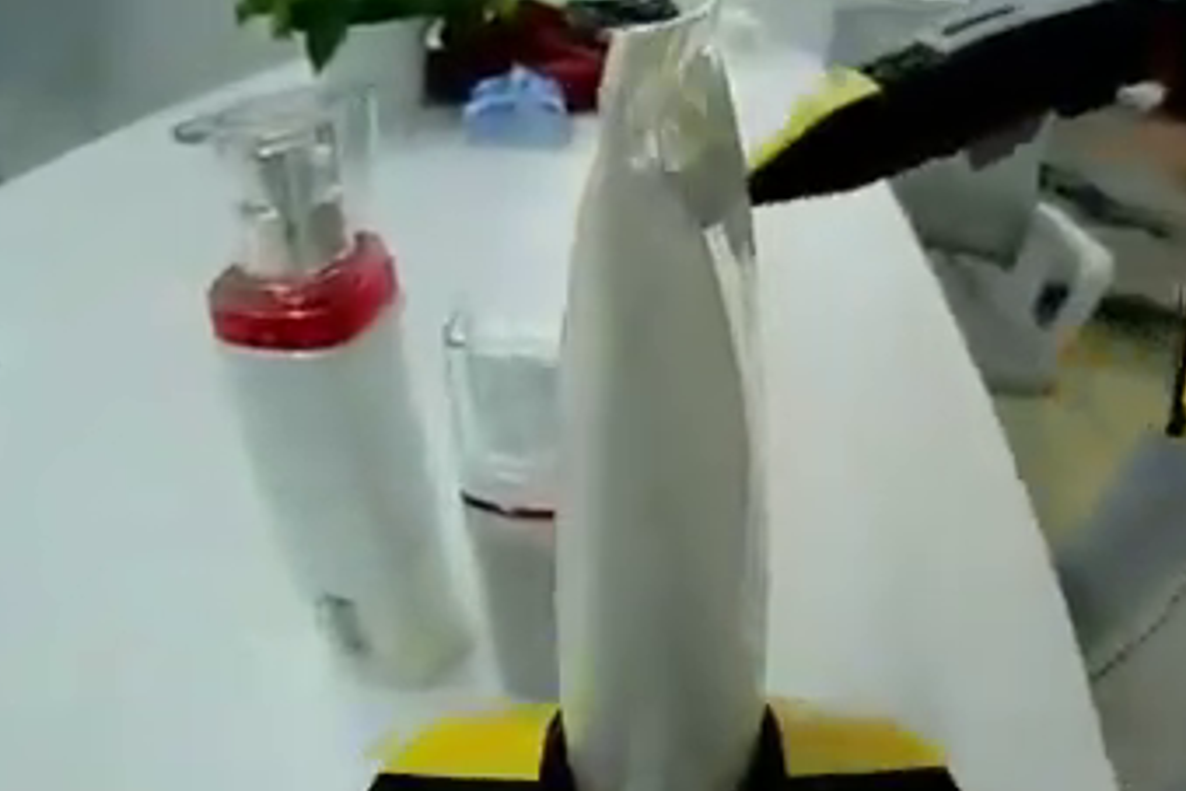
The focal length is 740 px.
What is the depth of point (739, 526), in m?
0.076
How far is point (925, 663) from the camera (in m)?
0.219
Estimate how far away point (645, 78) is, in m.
0.069
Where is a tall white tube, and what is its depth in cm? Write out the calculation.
Position in the image: (662, 575)
Opposite edges: (561, 472), (757, 472)
Apparent size = 757 - 561 = 196 px
Physical size ~ 2.0 cm
Depth = focal length * physical size / apparent size = 740 * 2.0 / 196 = 7.6 cm
